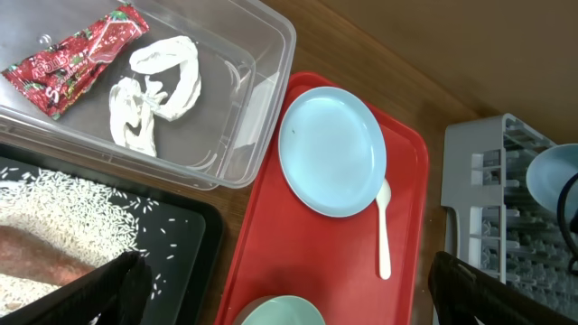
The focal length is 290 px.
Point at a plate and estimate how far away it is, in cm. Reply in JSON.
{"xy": [331, 143], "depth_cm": 42.9}
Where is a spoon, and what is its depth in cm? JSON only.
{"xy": [384, 195], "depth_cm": 45.9}
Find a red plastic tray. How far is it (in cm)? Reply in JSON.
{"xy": [305, 253], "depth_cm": 38.7}
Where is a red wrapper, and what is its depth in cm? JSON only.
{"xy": [55, 75], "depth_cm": 27.4}
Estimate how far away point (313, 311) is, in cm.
33.5
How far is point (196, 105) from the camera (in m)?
0.344
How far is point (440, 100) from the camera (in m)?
0.572
